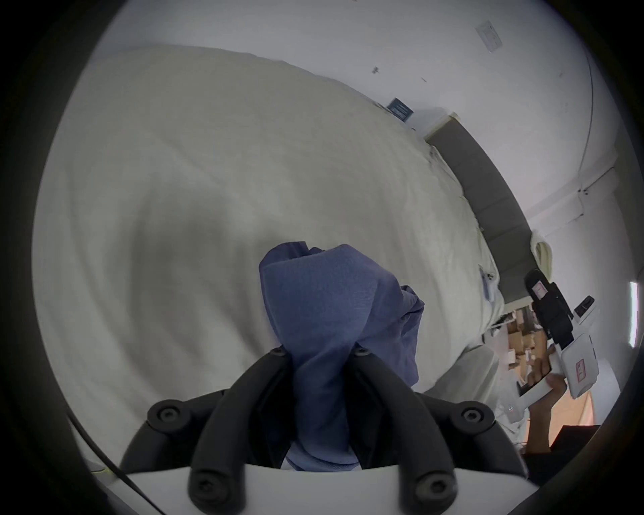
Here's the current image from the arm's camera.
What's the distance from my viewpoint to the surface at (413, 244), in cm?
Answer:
That's 37.1 cm.
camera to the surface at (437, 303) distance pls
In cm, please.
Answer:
I'd say 35.5 cm.
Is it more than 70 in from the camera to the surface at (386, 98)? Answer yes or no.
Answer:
no
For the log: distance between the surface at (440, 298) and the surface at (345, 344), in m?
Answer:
I'd say 0.372 m.
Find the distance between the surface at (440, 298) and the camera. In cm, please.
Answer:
I'd say 36.8 cm.
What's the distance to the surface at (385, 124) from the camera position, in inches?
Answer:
Roughly 25.0 in from the viewpoint.
